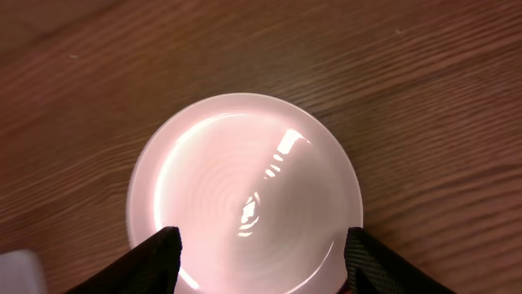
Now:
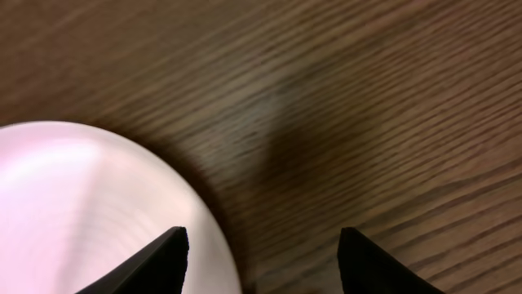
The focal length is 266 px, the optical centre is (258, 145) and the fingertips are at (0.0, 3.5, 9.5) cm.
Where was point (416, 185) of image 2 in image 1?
[480, 164]
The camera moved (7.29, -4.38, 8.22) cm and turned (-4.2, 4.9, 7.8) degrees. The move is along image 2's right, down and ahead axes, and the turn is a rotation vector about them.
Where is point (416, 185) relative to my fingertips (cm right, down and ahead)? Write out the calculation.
In image 1: (480, 164)
Lens distortion: small
With the camera's turn undone = (480, 164) rotated by (4.2, -4.9, -7.8) degrees = (443, 117)
Disparity in y = 117 − 185 = -68 px
Pixels from centre = 117 − 145 = -28 px
Depth = (focal length × move down − pixels from centre × move ahead) ÷ disparity = (266 × (-4.38) − (-28) × 8.22) ÷ (-68) = (-1165.08 − (-230.16)) ÷ (-68) = -934.92 ÷ (-68) = 13.7 cm
Right of the camera = (x − centre x) × depth ÷ focal length = (416 − 258) × 13.7 ÷ 266 = 8.1 cm
Down from the camera = (y − centre y) × depth ÷ focal length = (185 − 145) × 13.7 ÷ 266 = 2.1 cm
Offset = (right, down, depth) − fingertips = (8.1, 2.1, 13.7) − (0.0, 3.5, 9.5) = (8.1, -1.4, 4.2) cm
If I closed now, would that point be between the fingertips? no
